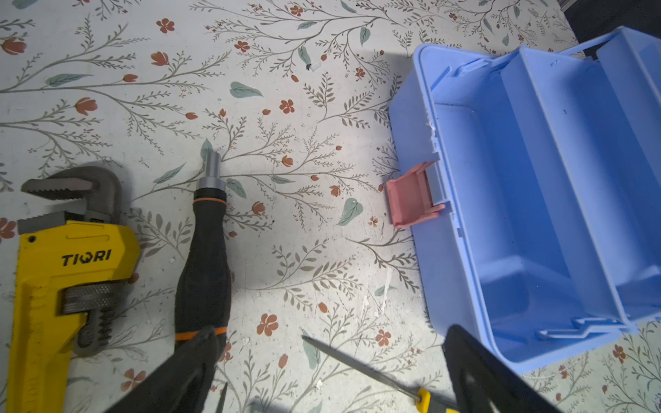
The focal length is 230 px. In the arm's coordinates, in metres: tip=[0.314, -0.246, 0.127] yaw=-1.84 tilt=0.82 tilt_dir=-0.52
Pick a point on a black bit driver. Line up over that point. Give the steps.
Black bit driver: pixel (206, 268)
Going straight down, the gripper lands at: (295, 314)
Offset right in the image ≈ -0.067 m
Offset up in the image ≈ 0.032 m
Image right, in the arm's axes = (cos(yaw), sin(yaw)) = (cos(-1.84), sin(-1.84)) = (-0.266, -0.964)
Image up, in the arm's axes = (-sin(yaw), cos(yaw)) = (0.964, -0.266)
Move = offset right × image right + offset up × image up = -0.067 × (-0.266, -0.964) + 0.032 × (0.964, -0.266) = (0.049, 0.056) m
New position = tip + move = (0.314, -0.246) + (0.049, 0.056) = (0.363, -0.190) m
Length of the move = √(0.049² + 0.056²) = 0.074 m
Lined up before moving (within 0.02 m)? 0.074 ≥ 0.02, so no
